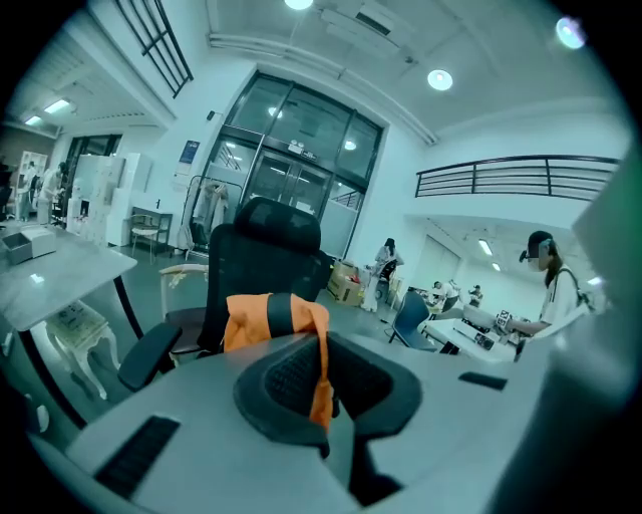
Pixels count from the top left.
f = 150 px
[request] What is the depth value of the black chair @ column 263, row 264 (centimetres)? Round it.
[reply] In camera coordinates, the black chair @ column 263, row 264 has a depth of 59 cm.
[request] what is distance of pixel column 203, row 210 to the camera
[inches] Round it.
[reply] Measured from the camera, pixel column 203, row 210 is 86 in away.
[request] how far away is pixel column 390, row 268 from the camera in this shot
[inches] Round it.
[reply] From where the picture was taken, pixel column 390, row 268 is about 105 in away.
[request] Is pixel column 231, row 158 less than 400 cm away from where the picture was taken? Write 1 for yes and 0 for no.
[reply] 1
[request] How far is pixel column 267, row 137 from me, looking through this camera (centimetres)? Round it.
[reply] Seen from the camera, pixel column 267, row 137 lies at a depth of 254 cm.
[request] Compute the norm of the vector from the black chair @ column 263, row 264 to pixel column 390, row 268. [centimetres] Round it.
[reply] Straight-line distance, the black chair @ column 263, row 264 to pixel column 390, row 268: 258 cm.
